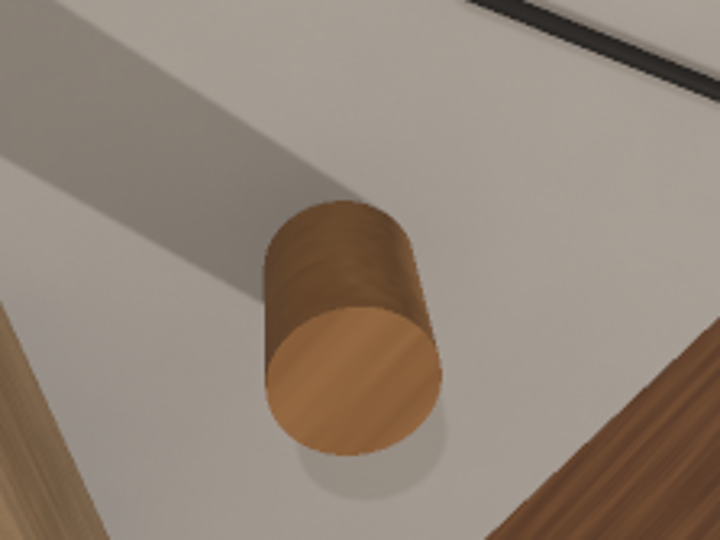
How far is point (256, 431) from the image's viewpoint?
22.2cm

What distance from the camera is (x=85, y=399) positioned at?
21.6cm

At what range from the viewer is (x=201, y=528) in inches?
9.09

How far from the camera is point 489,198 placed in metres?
0.204

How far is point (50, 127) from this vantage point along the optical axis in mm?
192

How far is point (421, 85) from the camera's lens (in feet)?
0.635

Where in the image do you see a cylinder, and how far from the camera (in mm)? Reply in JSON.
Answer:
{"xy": [347, 331], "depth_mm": 175}

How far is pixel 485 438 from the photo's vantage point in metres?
0.227
